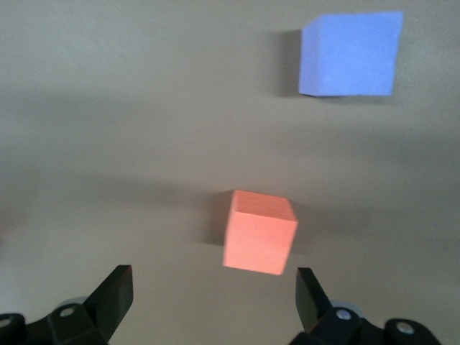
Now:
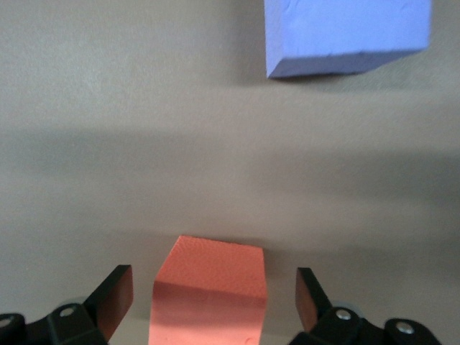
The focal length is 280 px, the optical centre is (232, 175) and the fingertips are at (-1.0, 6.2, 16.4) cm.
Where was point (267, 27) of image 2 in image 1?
[302, 64]
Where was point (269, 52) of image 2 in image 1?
[303, 82]
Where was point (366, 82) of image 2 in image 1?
[358, 99]
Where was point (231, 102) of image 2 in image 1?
[273, 105]
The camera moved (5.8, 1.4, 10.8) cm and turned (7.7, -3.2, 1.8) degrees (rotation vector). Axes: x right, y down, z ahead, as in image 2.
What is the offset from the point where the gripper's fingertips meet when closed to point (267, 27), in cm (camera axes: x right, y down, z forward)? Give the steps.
In image 1: (302, 64)
Lens distortion: small
With the camera's turn undone = (302, 64) rotated by (-7.7, 3.2, -1.8) degrees = (313, 102)
Disparity in y = 102 - 27 = 75 px
Pixels from centre = 102 - 175 = -73 px
Depth = (focal length × move down - pixels from centre × move ahead) / disparity = (280 × 1.4 - (-73) × 10.8) / 75 = (392 - (-788.4)) / 75 = 1180.4 / 75 = 15.7 cm
Right of the camera = (x - centre x) × depth / focal length = (267 - 232) × 15.7 / 280 = 2.0 cm
Down from the camera = (y - centre y) × depth / focal length = (27 - 175) × 15.7 / 280 = -8.3 cm
Offset = (right, down, depth) - fingertips = (2.0, -8.3, 15.7) - (-1.0, 6.2, 16.4) = (3.0, -14.5, -0.7) cm
Would the fingertips close on that exact spot? no
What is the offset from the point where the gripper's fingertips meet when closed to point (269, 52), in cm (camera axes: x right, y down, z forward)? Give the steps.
In image 1: (303, 82)
Lens distortion: small
With the camera's turn undone = (303, 82) rotated by (-7.7, 3.2, -1.8) degrees = (315, 119)
Disparity in y = 119 - 52 = 67 px
Pixels from centre = 119 - 175 = -56 px
Depth = (focal length × move down - pixels from centre × move ahead) / disparity = (280 × 1.4 - (-56) × 10.8) / 67 = (392 - (-604.8)) / 67 = 996.8 / 67 = 14.9 cm
Right of the camera = (x - centre x) × depth / focal length = (269 - 232) × 14.9 / 280 = 2.0 cm
Down from the camera = (y - centre y) × depth / focal length = (52 - 175) × 14.9 / 280 = -6.5 cm
Offset = (right, down, depth) - fingertips = (2.0, -6.5, 14.9) - (-1.0, 6.2, 16.4) = (3.0, -12.7, -1.5) cm
Would the fingertips close on that exact spot? no
